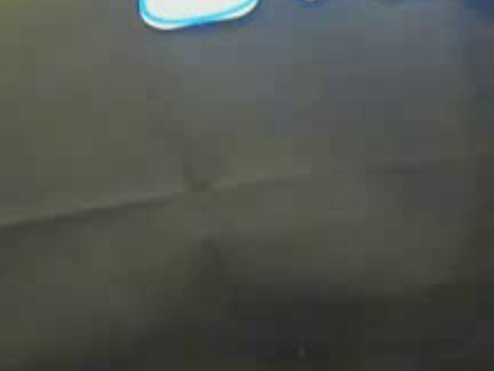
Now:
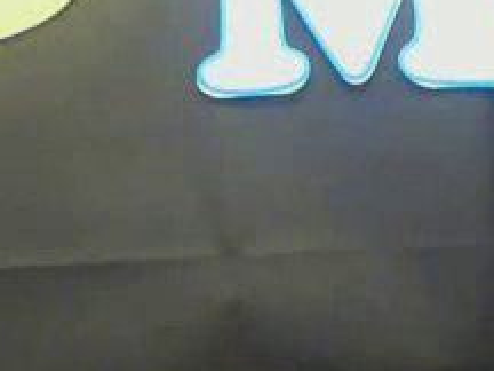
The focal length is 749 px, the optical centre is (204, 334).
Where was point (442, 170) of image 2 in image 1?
[415, 81]
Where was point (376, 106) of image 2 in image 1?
[336, 20]
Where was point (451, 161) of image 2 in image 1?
[424, 70]
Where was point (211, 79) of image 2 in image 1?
[155, 9]
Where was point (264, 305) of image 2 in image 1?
[242, 241]
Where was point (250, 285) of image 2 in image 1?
[225, 221]
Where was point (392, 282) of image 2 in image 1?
[373, 205]
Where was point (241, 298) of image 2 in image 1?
[217, 236]
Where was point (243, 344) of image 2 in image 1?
[226, 282]
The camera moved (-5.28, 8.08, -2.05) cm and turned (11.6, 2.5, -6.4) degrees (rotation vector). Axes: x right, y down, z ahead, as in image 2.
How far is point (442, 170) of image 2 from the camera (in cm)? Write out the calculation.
Match in image 1: (415, 81)
Lens distortion: too large to triangulate
Depth by eye ≈ 73.0 cm
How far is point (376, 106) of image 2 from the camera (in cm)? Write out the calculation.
Match in image 1: (336, 20)
Lens distortion: too large to triangulate
Depth by eye ≈ 72.1 cm
